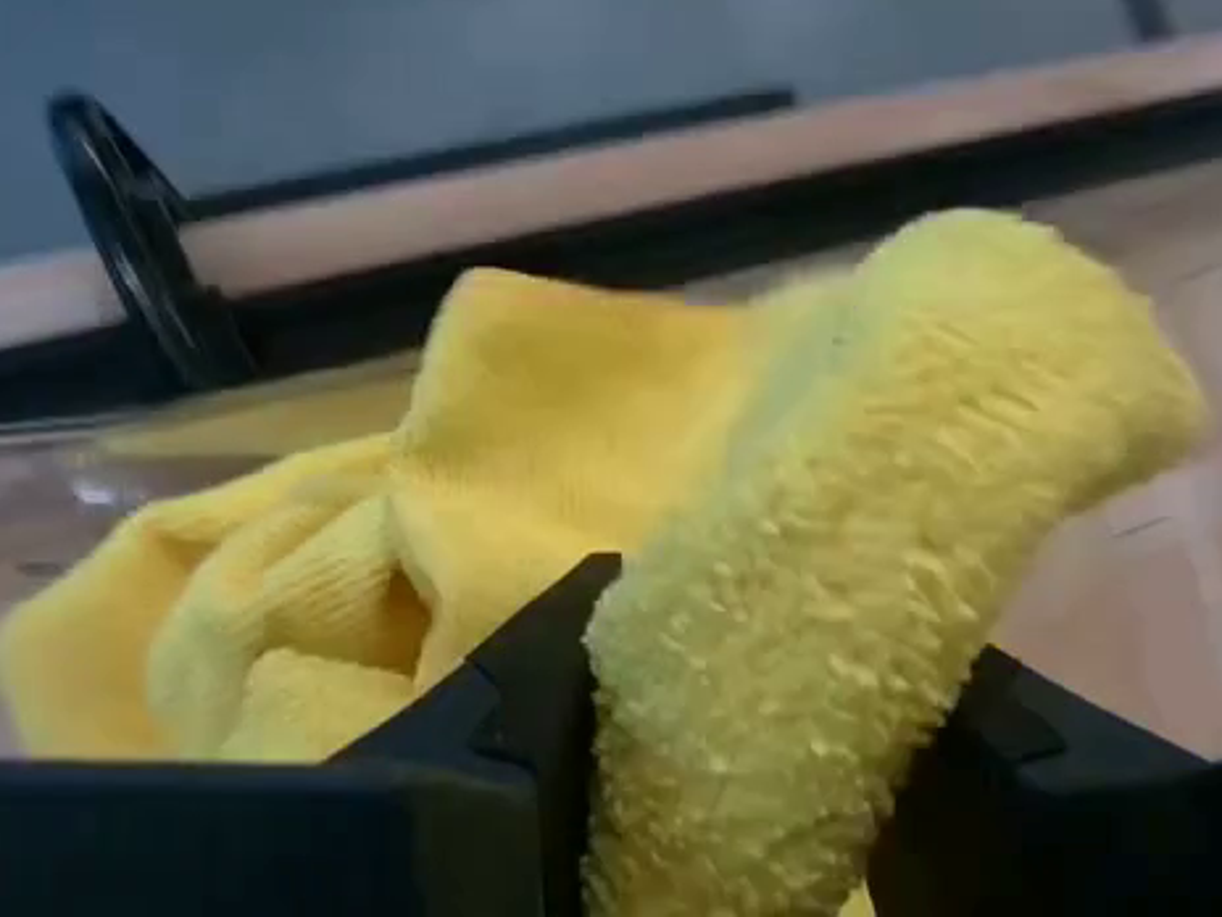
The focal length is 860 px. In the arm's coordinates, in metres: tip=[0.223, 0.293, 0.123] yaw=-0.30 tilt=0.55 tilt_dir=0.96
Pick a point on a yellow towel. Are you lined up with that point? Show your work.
Yellow towel: at (851, 496)
Going straight down, the gripper lands at: (599, 599)
Gap right in the image: about -0.001 m
Gap up in the image: about 0.008 m
Image right, in the arm's axes = (cos(yaw), sin(yaw)) = (cos(-0.30), sin(-0.30)) = (0.955, -0.296)
Image up, in the arm's axes = (-sin(yaw), cos(yaw)) = (0.296, 0.955)
Move = gap right * image right + gap up * image up = -0.001 * (0.955, -0.296) + 0.008 * (0.296, 0.955) = (0.001, 0.008) m
Target = tip + move = (0.223, 0.293) + (0.001, 0.008) = (0.224, 0.301) m
Distance to move = sqrt(0.001^2 + 0.008^2) = 0.008 m
Lined up (within 0.02 m)? 0.008 < 0.02, so yes
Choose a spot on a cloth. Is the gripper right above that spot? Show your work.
Cloth: at (325, 604)
Going straight down, the gripper lands at: (599, 599)
Gap right in the image: about -0.054 m
Gap up in the image: about -0.001 m
Image right, in the arm's axes = (cos(yaw), sin(yaw)) = (cos(-0.30), sin(-0.30)) = (0.955, -0.296)
Image up, in the arm's axes = (-sin(yaw), cos(yaw)) = (0.296, 0.955)
Move = gap right * image right + gap up * image up = -0.054 * (0.955, -0.296) + (-0.001) * (0.296, 0.955) = (-0.052, 0.015) m
Target = tip + move = (0.223, 0.293) + (-0.052, 0.015) = (0.171, 0.308) m
Distance to move = sqrt((-0.052)^2 + 0.015^2) = 0.054 m
Lined up (within 0.02 m)? 0.054 >= 0.02, so no
